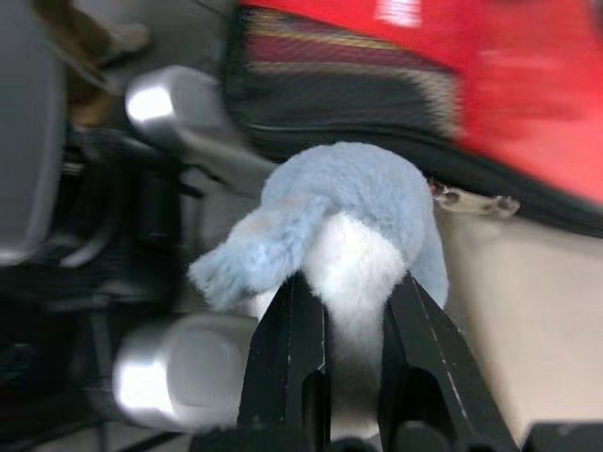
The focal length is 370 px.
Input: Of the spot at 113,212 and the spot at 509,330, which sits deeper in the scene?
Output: the spot at 113,212
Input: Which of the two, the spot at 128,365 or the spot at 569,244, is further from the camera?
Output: the spot at 128,365
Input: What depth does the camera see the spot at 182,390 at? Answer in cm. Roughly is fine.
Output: 27 centimetres
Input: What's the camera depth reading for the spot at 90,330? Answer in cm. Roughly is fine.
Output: 27 centimetres
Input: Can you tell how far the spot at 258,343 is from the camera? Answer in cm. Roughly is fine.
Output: 7 centimetres
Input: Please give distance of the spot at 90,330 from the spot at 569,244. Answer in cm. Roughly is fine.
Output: 30 centimetres
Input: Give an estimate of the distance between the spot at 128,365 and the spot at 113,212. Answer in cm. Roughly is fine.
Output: 11 centimetres
